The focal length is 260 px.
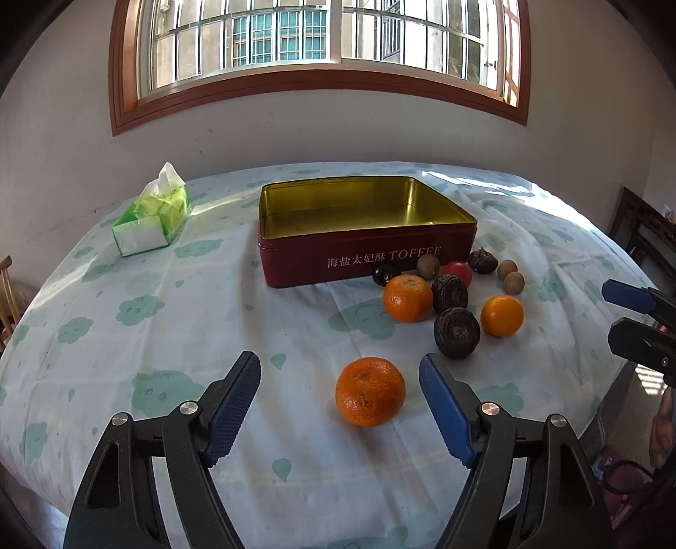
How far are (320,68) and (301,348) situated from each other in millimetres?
765

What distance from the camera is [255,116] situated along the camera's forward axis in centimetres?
61.9

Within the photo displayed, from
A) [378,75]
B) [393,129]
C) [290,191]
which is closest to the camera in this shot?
[290,191]

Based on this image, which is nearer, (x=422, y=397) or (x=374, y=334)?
(x=422, y=397)

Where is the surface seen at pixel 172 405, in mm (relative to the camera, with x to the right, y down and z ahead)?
(-116, 83, 140)

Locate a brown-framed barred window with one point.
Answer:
[321,47]

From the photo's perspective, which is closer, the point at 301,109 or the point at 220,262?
the point at 220,262

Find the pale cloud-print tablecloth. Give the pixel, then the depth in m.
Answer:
(127, 321), 0.197 m

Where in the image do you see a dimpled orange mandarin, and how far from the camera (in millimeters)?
(370, 391), 128 millimeters

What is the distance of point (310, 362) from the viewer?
7.00 inches

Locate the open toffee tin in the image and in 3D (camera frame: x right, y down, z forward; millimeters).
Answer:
[363, 258], at (23, -26, 245)

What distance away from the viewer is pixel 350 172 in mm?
569

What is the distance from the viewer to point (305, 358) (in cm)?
18.1

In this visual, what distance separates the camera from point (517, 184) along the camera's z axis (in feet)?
2.10

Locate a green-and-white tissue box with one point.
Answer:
(150, 220)

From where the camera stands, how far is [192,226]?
0.36 m

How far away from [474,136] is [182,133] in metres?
0.99

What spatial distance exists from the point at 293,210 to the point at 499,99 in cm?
105.0

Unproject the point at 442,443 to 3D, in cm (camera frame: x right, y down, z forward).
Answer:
(6.3, 9.6, 12.9)

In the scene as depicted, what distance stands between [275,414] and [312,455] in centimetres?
3.5

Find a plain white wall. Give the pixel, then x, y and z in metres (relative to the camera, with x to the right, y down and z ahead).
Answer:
[296, 131], at (-0.128, -0.461, 0.672)

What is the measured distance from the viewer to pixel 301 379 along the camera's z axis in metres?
0.17

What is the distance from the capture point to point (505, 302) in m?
0.18
